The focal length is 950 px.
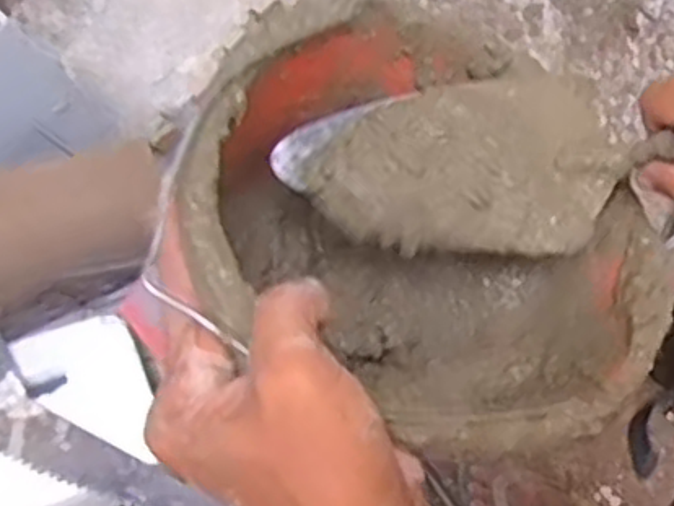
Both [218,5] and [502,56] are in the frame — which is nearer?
[502,56]

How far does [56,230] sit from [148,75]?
349mm

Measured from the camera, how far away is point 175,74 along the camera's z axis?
1.339 metres

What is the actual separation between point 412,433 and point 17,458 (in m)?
0.754

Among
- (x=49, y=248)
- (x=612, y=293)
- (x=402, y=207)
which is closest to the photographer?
(x=402, y=207)

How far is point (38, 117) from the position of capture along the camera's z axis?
114.4 centimetres

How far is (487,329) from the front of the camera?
523mm

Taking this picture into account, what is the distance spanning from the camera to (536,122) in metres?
0.471

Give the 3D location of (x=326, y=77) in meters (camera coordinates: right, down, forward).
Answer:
(-0.005, -0.088, 0.474)

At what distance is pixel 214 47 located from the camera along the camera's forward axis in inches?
52.76

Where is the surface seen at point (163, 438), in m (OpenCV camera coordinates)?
(-0.061, 0.065, 0.338)

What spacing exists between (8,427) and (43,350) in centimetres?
10.0

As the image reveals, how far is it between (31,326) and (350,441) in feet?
3.128

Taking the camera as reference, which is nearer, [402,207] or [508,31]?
[402,207]

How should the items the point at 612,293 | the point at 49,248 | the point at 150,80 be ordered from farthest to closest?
1. the point at 150,80
2. the point at 49,248
3. the point at 612,293

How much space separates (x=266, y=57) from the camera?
1.325 feet

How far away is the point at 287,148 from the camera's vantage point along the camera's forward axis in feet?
1.514

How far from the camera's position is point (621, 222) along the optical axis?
500mm

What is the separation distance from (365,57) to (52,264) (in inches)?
28.27

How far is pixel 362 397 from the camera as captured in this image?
12.79 inches

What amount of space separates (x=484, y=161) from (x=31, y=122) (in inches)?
32.31

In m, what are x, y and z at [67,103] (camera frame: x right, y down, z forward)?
(-0.324, -0.181, 1.163)
